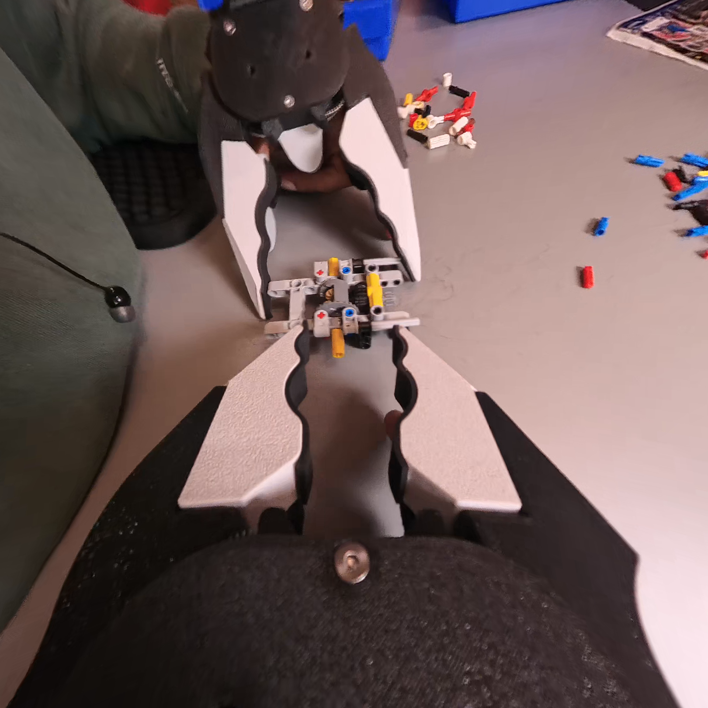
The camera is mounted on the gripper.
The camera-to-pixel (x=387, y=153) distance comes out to one hundred sixty-six millimetres.
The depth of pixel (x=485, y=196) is two hundred twenty-eight millimetres.
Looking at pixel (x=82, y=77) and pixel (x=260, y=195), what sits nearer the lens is pixel (x=260, y=195).
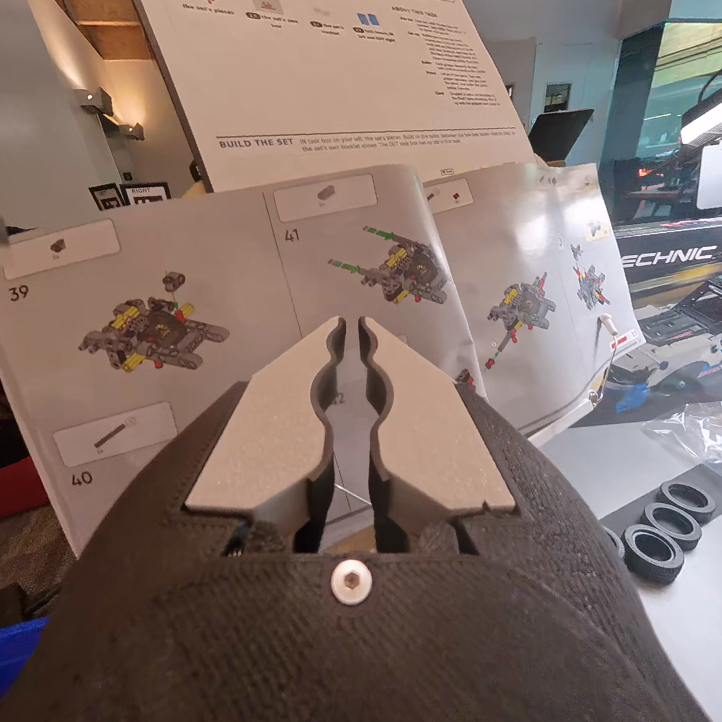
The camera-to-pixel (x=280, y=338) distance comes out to one hundred eighty millimetres.
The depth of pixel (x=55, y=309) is one hundred fifty-six millimetres.
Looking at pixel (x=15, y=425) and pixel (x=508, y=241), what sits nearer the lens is pixel (x=508, y=241).
